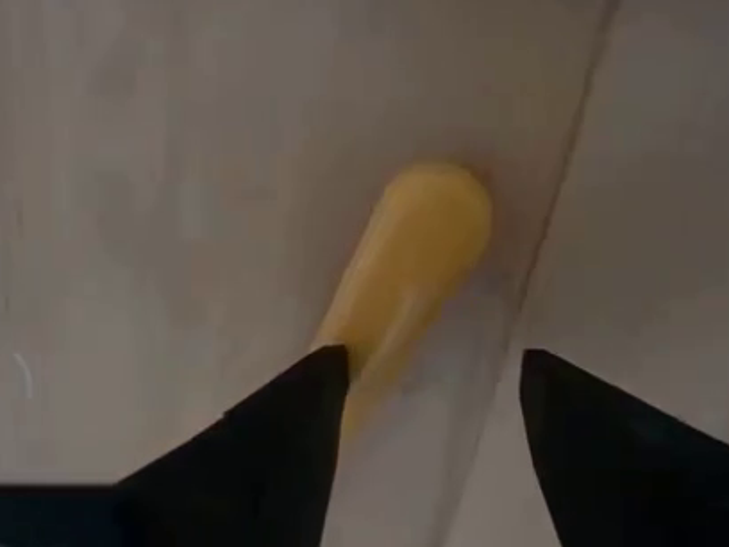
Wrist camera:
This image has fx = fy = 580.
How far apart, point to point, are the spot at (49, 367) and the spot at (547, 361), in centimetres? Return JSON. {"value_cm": 11.0}
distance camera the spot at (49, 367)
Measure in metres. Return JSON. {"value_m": 0.135}
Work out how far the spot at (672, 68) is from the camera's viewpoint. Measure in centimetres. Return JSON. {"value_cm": 9.3}
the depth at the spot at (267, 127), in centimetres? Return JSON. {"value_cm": 10.4}
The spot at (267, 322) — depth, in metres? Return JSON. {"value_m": 0.121}
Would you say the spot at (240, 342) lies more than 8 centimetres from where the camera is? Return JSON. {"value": true}
